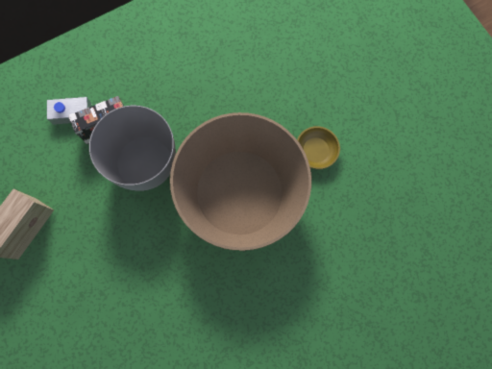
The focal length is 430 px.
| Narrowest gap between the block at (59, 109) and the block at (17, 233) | 0.144 m |
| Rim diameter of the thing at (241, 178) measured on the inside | 0.220 m |
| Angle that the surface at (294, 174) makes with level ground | 74 deg |
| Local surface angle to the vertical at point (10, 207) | 90 deg |
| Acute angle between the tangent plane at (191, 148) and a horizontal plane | 74 deg |
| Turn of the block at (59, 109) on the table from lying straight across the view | 6 deg |
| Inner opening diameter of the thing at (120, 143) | 0.132 m |
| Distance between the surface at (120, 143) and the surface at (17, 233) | 0.229 m |
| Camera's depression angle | 77 deg |
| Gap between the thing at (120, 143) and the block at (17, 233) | 0.117 m |
